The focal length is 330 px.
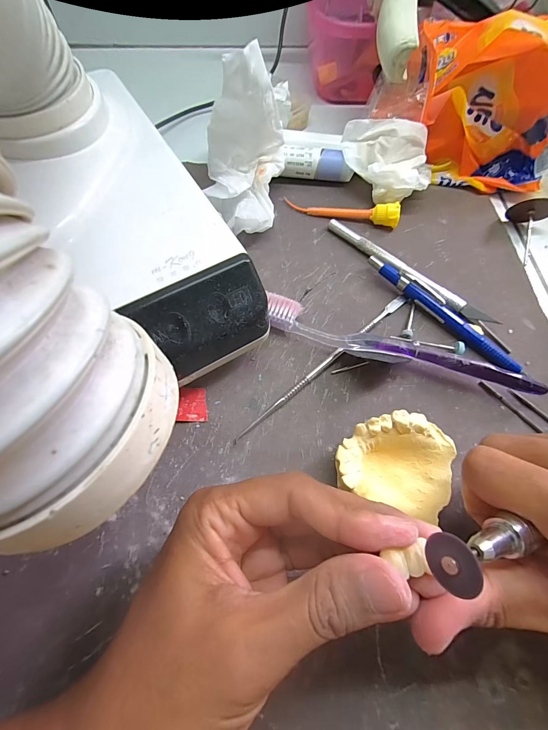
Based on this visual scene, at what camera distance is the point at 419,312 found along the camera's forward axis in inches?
9.02

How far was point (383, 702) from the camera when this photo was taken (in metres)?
0.15

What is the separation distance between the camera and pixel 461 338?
0.22 metres

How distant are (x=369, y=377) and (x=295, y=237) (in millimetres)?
123

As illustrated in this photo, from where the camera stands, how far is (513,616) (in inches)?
4.36

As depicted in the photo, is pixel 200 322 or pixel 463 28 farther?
pixel 463 28

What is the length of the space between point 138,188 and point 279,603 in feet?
0.65

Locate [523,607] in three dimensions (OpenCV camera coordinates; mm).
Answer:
(86, 83, 112)

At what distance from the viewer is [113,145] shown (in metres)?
0.18

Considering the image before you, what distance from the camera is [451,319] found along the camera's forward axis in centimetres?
21.8

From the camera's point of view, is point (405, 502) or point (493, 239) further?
point (493, 239)

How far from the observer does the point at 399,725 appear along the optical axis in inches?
5.71

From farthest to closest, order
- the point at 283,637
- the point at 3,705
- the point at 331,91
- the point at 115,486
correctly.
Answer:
1. the point at 331,91
2. the point at 3,705
3. the point at 283,637
4. the point at 115,486

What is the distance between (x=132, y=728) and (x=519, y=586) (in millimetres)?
131

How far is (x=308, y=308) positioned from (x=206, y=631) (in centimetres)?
18.2

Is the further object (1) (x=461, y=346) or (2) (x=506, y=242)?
(2) (x=506, y=242)

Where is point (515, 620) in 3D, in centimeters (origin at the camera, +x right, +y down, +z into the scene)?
(8.2, 8.7, 11.0)

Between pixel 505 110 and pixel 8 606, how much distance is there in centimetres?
44.8

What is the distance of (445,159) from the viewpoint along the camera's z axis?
0.27 m

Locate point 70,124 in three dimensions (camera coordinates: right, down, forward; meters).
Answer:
(-0.102, -0.121, 0.163)

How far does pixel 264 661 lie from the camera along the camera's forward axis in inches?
3.73

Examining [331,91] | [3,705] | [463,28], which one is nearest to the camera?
[3,705]
